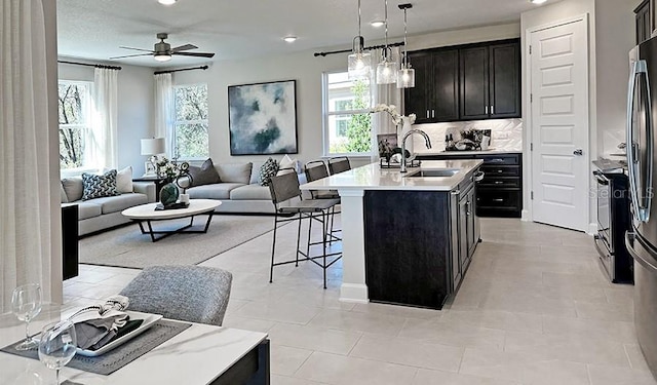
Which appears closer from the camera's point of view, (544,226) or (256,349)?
(256,349)

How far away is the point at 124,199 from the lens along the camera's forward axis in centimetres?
705

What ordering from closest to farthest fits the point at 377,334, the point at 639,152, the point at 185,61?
1. the point at 639,152
2. the point at 377,334
3. the point at 185,61

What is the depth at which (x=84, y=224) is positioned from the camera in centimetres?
628

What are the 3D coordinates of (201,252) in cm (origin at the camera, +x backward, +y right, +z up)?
(-529, -138, -65)

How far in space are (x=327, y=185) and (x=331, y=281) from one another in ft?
3.12

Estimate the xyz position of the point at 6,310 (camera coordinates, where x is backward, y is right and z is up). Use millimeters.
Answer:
(-2367, -1568, -575)

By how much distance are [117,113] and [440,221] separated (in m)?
7.24

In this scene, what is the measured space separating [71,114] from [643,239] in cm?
835

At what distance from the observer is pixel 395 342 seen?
2.82 meters

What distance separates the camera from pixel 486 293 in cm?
365

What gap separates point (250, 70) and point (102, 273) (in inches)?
206

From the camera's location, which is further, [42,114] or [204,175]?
[204,175]

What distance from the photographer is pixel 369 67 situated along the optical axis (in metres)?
4.13

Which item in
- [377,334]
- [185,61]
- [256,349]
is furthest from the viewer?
[185,61]

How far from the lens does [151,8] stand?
5.48 meters

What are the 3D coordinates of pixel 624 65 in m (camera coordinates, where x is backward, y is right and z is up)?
(-5.40, 3.29, 1.41)

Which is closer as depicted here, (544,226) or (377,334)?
(377,334)

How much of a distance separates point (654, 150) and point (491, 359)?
1293 mm

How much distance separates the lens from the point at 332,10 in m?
5.80

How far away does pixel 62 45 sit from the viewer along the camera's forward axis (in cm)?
718

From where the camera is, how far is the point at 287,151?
8617 millimetres

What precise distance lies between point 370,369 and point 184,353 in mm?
1579
